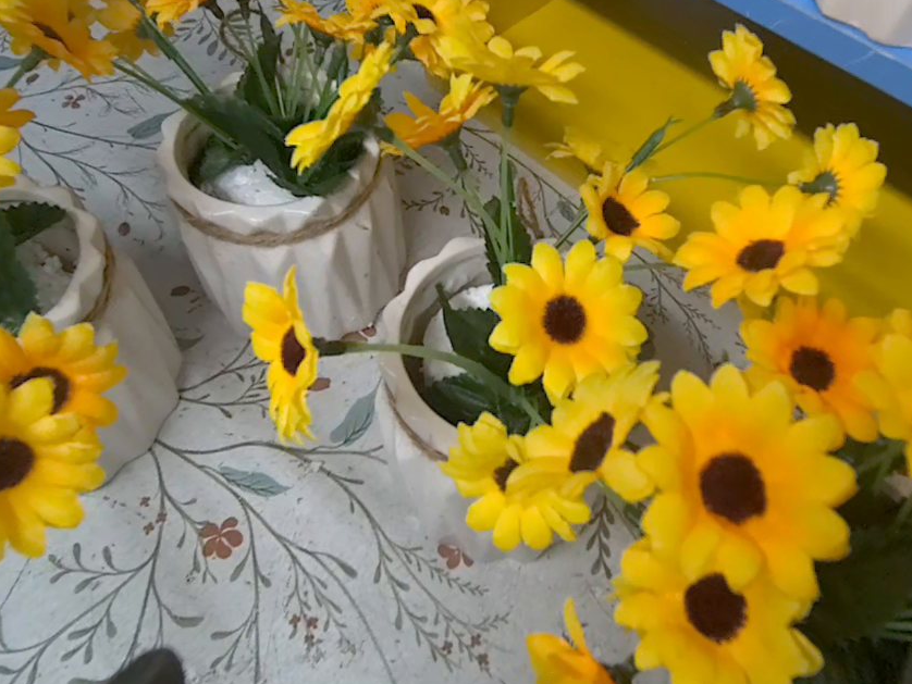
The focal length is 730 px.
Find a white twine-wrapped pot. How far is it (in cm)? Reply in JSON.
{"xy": [339, 237], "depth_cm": 28.4}
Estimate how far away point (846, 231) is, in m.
0.165
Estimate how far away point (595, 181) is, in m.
0.210
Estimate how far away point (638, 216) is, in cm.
21.8
